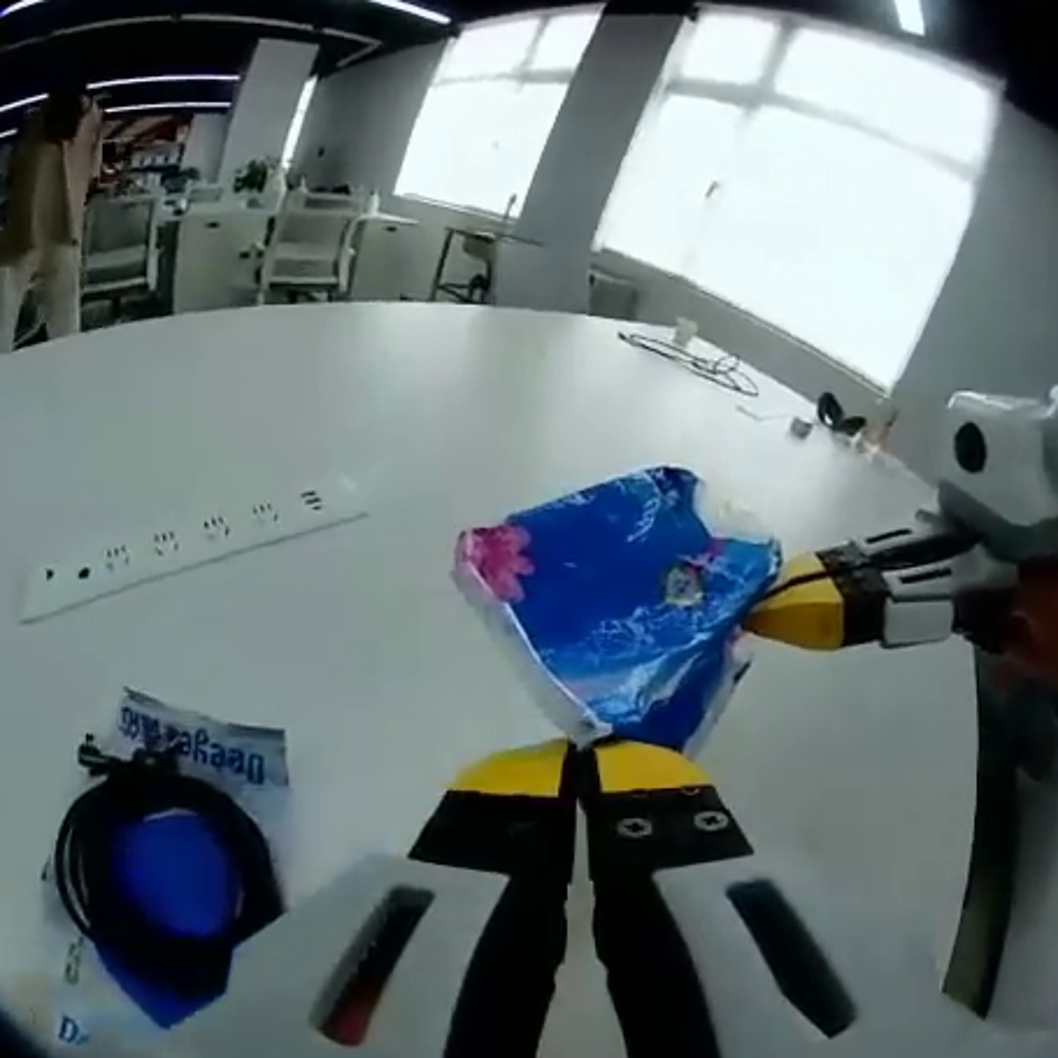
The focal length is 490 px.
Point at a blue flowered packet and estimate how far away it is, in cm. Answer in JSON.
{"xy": [617, 587], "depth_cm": 14.7}
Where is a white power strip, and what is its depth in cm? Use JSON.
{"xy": [191, 538], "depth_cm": 26.3}
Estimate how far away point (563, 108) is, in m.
2.189
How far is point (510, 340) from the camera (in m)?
0.864
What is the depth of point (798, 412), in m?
1.277
